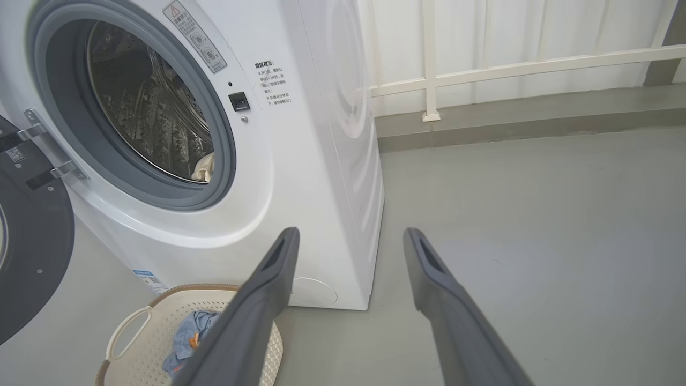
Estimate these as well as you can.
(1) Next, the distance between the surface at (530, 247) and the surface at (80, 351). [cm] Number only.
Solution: 104.9
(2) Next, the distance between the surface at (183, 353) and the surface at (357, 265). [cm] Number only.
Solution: 37.0
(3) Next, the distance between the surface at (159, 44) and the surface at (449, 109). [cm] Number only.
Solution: 102.3
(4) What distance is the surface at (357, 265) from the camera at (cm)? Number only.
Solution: 44.0
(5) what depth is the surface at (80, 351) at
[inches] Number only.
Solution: 22.7
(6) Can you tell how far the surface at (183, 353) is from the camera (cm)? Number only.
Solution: 47.9
